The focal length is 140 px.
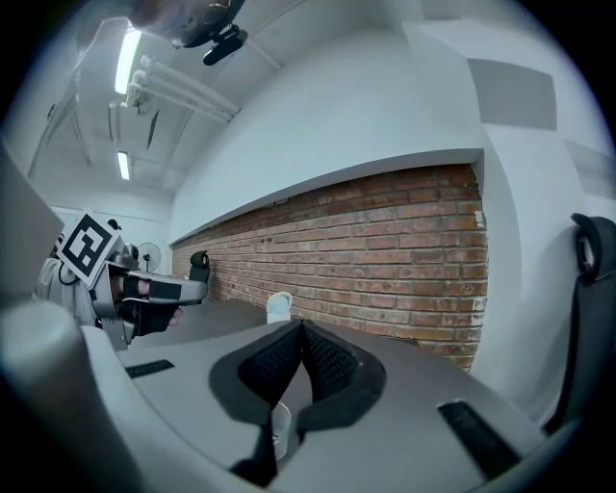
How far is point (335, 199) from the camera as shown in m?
0.664

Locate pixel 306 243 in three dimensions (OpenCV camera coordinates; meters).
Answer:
(-0.002, -0.026, 0.738)

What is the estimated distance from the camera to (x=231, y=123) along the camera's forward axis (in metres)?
1.219

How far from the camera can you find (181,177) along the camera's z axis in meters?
2.516

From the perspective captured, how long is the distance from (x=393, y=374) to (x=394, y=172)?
2.326ft

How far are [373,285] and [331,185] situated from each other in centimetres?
50.0

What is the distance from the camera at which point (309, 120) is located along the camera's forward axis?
61.0 centimetres

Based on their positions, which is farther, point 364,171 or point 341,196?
point 341,196

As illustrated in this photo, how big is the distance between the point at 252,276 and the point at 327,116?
1.036 meters

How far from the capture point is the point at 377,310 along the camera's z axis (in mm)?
525

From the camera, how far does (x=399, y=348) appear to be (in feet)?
1.302

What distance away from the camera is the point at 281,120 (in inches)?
28.76

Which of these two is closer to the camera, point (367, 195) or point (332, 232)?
point (367, 195)

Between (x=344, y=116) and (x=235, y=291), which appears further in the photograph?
(x=235, y=291)

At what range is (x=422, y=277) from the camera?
446 millimetres

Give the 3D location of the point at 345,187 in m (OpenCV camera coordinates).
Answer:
(0.177, -0.285, 0.638)

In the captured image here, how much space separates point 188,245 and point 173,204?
1.481m

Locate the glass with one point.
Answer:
(279, 428)
